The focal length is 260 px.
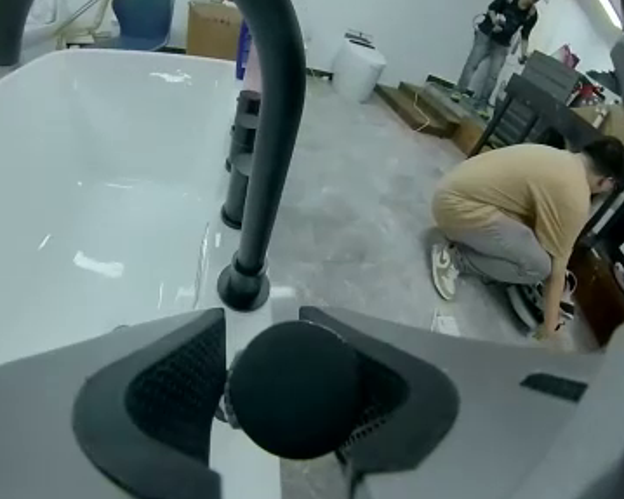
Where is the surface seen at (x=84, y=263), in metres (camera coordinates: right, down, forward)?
(-0.650, 0.078, 0.598)

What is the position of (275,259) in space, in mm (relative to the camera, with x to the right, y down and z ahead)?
(-135, 41, 986)

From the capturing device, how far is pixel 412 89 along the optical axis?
2633 millimetres

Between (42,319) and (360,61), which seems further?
(360,61)

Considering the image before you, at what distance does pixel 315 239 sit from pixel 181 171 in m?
0.60

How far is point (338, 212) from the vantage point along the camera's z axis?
124.5 cm

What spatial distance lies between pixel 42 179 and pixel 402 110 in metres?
2.83

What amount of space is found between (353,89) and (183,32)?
5.997 feet

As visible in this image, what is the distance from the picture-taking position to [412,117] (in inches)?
89.60

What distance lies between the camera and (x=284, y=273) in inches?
37.92

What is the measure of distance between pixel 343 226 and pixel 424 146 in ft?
4.68

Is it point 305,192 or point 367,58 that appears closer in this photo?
point 305,192

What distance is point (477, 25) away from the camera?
7.500ft

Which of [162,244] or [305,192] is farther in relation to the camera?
[305,192]

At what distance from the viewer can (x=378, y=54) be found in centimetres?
209.7

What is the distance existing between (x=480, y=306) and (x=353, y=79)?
214.5 centimetres

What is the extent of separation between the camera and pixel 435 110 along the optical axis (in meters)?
2.35

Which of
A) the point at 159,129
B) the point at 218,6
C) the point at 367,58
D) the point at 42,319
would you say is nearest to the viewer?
the point at 42,319

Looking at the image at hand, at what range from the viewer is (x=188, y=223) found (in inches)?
31.49

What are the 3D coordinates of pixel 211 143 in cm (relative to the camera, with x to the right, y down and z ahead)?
(-33.9, -35.4, 78.4)

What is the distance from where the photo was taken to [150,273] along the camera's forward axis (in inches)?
26.35

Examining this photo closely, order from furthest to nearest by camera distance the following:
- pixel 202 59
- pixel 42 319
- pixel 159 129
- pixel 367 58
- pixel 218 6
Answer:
pixel 367 58
pixel 218 6
pixel 159 129
pixel 202 59
pixel 42 319

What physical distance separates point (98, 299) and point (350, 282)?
33.15 inches
